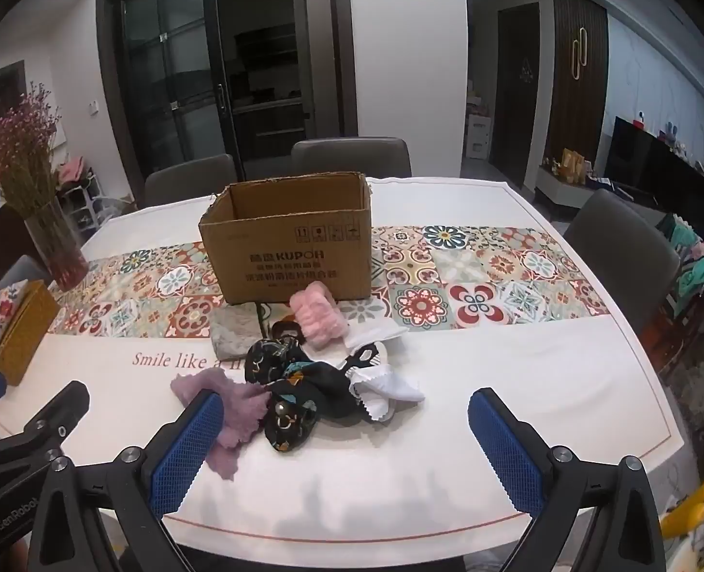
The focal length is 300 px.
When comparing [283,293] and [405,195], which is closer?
[283,293]

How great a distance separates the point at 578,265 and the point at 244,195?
693 mm

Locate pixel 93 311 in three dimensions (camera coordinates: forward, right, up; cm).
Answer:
(47.5, -57.5, -4.5)

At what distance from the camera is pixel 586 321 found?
40.0 centimetres

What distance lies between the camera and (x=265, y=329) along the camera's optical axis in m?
0.42

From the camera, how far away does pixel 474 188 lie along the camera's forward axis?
808mm

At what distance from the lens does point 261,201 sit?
0.49m

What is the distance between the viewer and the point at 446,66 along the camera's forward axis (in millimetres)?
1203

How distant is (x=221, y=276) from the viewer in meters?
0.42

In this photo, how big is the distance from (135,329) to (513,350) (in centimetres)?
62.4

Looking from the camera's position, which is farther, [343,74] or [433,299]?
[343,74]

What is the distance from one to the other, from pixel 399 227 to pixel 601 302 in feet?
1.50

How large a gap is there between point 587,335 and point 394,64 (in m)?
1.50

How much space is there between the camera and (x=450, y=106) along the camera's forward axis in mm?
1362

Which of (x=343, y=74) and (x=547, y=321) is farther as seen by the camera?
(x=343, y=74)

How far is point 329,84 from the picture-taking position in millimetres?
1446

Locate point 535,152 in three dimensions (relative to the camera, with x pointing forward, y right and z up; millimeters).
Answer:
(2310, 1791, 1337)

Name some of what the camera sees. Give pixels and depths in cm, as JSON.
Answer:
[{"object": "box", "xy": [293, 251], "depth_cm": 39.6}, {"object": "counter", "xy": [510, 382], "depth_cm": 33.5}, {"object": "black patterned fabric", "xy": [293, 396], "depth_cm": 28.2}, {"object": "white cloth", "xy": [385, 392], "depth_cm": 27.7}]
